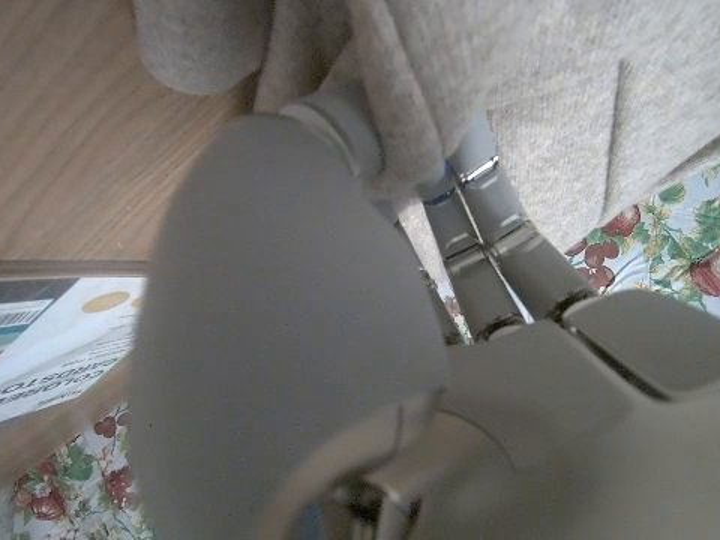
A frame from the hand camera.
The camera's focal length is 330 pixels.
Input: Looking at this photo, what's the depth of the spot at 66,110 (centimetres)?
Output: about 14.4 centimetres
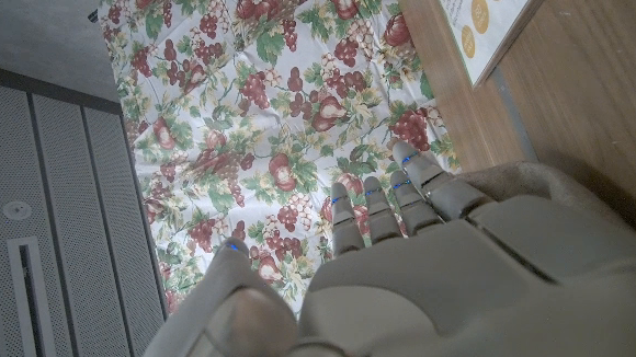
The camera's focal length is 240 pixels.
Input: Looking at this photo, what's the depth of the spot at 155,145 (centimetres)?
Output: about 70.4 centimetres
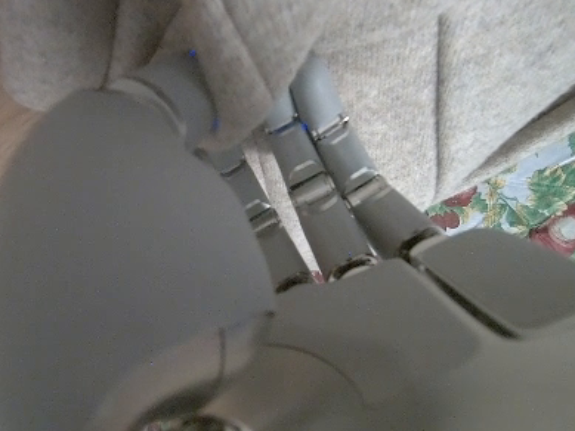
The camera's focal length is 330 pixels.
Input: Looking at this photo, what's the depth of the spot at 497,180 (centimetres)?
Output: about 56.4 centimetres
